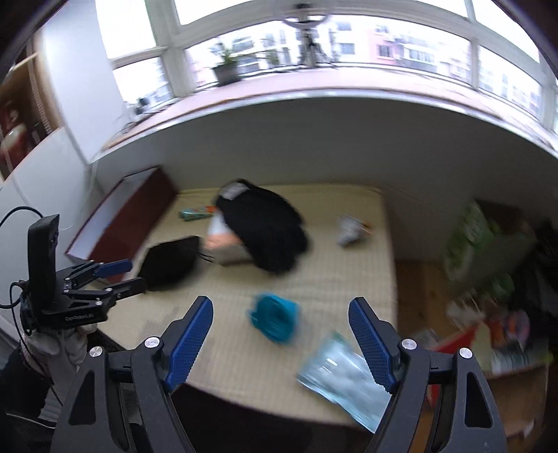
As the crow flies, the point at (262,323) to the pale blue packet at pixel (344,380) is 12 centimetres.
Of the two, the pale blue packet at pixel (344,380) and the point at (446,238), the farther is the point at (446,238).
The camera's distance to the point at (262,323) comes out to 25 centimetres.
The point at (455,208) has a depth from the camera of 37 centimetres.
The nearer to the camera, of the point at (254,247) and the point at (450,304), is the point at (254,247).
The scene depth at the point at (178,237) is 42 centimetres.
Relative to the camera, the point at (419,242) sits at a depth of 48 centimetres.
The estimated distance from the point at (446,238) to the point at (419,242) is 8 centimetres.
